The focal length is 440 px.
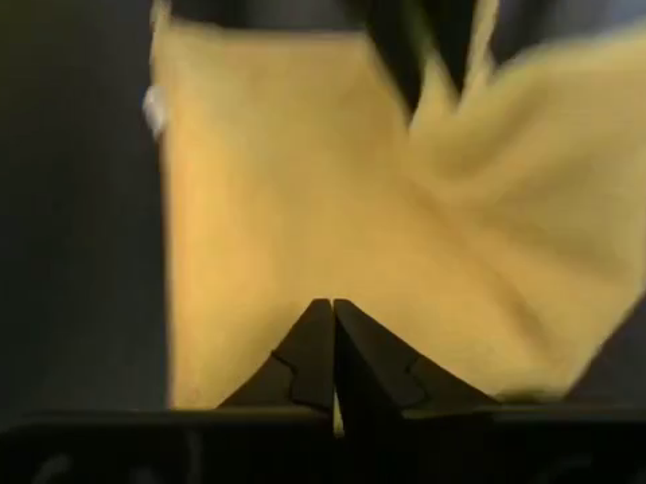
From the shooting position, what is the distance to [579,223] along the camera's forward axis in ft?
0.531

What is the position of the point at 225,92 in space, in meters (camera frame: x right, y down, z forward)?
(-0.042, -0.064, 0.182)

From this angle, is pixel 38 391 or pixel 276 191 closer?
pixel 38 391

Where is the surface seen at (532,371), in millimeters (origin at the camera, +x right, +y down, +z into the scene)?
(65, 40, 139)

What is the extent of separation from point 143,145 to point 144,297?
6.5cm

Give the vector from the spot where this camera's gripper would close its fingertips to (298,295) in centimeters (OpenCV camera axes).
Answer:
(-1.1, -0.3, 3.4)

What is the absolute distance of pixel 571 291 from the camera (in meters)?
0.153

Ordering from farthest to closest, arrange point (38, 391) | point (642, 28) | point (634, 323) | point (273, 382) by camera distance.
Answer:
point (642, 28) > point (634, 323) > point (38, 391) > point (273, 382)

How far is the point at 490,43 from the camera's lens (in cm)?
21.6

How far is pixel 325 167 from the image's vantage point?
0.556 ft

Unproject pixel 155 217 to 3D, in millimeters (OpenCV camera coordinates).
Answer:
(-59, -9, 150)

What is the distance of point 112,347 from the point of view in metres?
0.126

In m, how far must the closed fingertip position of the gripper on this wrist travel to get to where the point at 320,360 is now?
0.038

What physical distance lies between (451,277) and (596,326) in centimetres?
4.9

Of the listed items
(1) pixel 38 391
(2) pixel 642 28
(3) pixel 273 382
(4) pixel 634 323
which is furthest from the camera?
(2) pixel 642 28

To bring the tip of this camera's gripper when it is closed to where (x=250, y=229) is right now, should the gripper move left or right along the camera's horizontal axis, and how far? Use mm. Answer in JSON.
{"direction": "left", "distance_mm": 28}

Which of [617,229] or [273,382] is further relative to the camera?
[617,229]

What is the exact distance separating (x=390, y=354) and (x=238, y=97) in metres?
0.142

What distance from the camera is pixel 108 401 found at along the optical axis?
119 mm

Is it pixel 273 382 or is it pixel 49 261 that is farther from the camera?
pixel 49 261

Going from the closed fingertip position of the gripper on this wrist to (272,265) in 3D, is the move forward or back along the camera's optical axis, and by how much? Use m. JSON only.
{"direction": "forward", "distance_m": 0.037}

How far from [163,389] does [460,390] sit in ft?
0.300

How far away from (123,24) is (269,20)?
7.0 cm

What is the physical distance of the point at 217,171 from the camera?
0.530ft

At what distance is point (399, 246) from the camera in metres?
0.156

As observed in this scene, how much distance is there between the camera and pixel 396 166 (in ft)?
0.570

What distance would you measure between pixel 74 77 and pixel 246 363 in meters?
0.146
